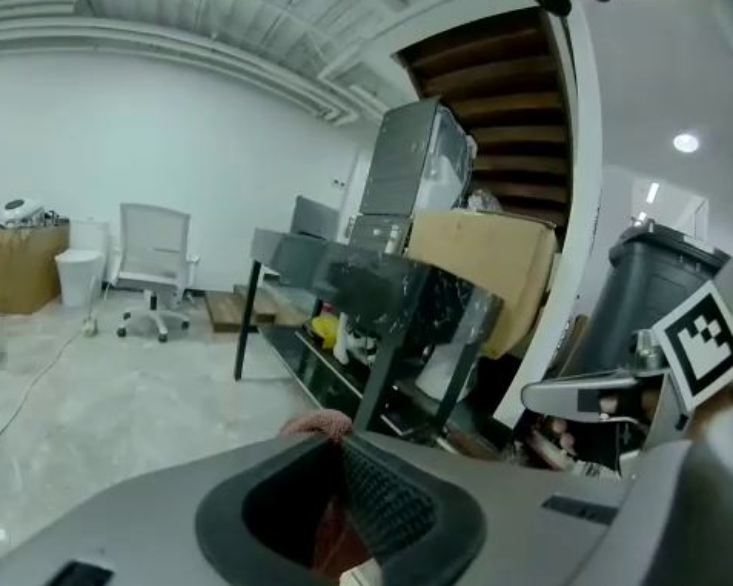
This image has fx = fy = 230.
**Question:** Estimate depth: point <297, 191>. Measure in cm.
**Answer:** The camera is 269.3 cm from point <297, 191>.

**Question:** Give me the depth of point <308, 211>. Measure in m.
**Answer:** Its depth is about 2.687 m.

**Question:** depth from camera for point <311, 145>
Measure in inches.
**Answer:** Roughly 104.2 in from the viewpoint.

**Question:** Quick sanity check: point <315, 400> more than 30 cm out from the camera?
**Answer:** yes

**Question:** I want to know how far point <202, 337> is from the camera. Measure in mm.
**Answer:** It's about 1450 mm away.

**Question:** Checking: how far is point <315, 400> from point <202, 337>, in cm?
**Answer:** It's about 130.2 cm.

